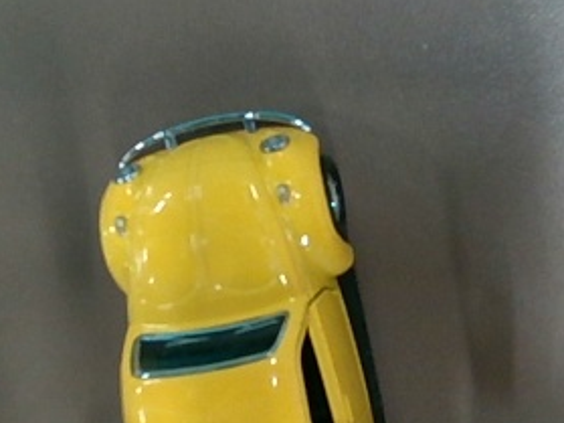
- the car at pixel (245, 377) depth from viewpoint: 0.127 meters.
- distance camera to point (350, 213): 0.162 meters.
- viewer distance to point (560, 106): 0.149 meters.
